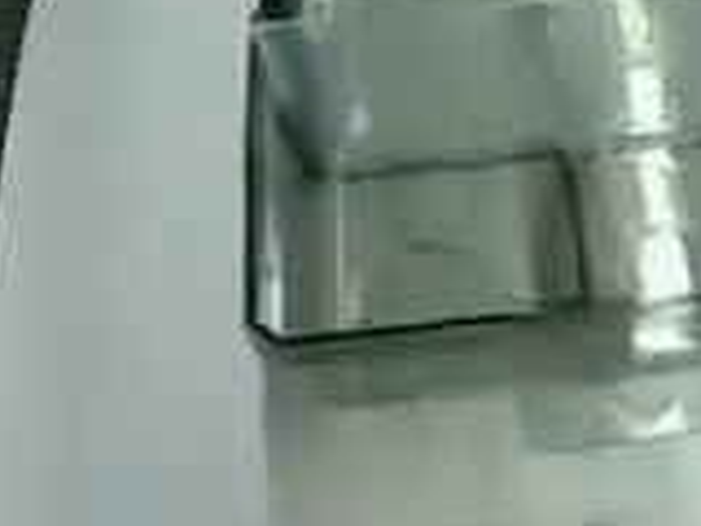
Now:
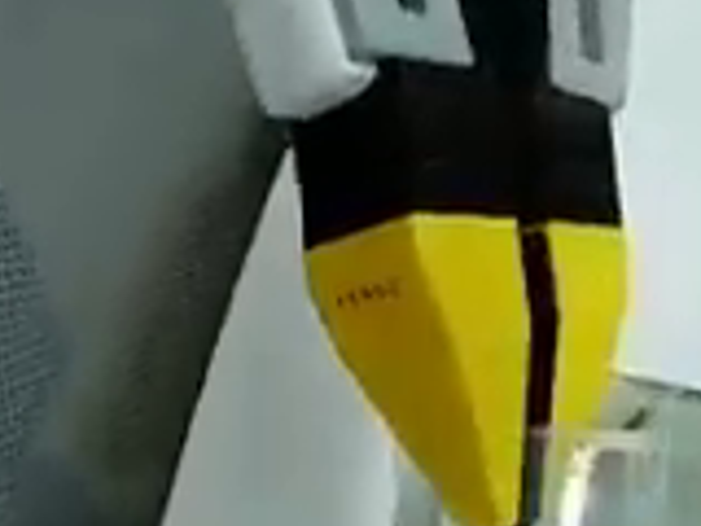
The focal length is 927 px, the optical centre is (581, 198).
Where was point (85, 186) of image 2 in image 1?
out of view
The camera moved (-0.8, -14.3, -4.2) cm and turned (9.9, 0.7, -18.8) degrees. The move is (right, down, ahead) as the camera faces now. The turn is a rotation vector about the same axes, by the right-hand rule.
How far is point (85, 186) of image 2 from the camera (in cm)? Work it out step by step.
Same point in image 1: out of view, so can't triangulate
Depth ≈ 26.5 cm
